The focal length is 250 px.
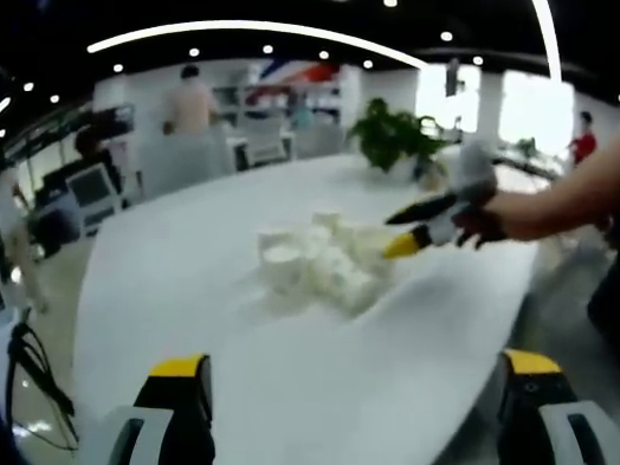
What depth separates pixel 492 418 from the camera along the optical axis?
15.6 centimetres

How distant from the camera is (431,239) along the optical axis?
260 millimetres

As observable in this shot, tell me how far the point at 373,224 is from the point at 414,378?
0.405m

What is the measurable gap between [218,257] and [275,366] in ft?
0.952

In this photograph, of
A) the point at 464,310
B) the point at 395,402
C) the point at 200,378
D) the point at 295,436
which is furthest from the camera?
the point at 464,310

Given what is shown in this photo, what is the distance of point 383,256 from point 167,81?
518.9 cm

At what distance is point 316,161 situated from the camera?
4.327 ft

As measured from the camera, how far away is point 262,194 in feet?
2.759

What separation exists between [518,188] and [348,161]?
2.979 feet

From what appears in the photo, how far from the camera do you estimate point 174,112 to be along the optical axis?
6.406ft

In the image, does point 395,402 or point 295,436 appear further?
point 395,402

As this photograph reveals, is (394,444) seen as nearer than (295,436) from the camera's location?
Yes

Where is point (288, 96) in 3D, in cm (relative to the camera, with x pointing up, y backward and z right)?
(296.2, -494.0, -56.5)

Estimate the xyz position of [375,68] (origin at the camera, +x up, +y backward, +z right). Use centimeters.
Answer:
(424.3, -529.9, 149.3)

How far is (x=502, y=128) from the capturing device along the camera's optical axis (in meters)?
3.616

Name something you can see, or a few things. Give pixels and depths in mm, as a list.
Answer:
- table (298, 432): 189 mm

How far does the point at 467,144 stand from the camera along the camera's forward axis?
9.96 inches

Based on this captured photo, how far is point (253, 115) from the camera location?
15.509 feet
